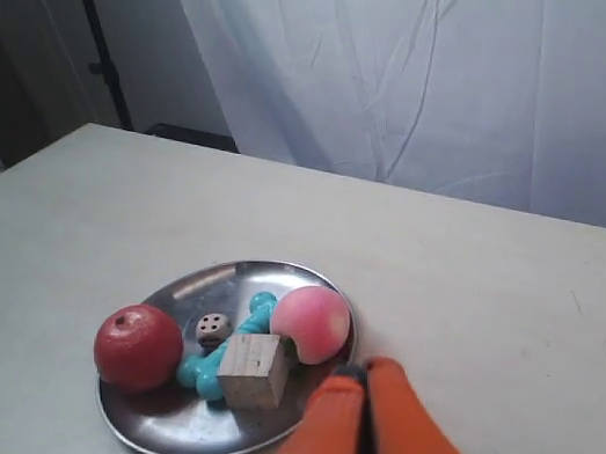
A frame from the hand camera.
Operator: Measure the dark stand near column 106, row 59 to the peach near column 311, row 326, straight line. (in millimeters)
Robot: about 822 millimeters
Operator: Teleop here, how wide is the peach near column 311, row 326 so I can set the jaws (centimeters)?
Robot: about 7.4 centimeters
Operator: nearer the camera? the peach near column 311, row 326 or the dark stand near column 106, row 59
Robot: the peach
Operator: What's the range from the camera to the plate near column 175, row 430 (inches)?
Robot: about 20.7 inches
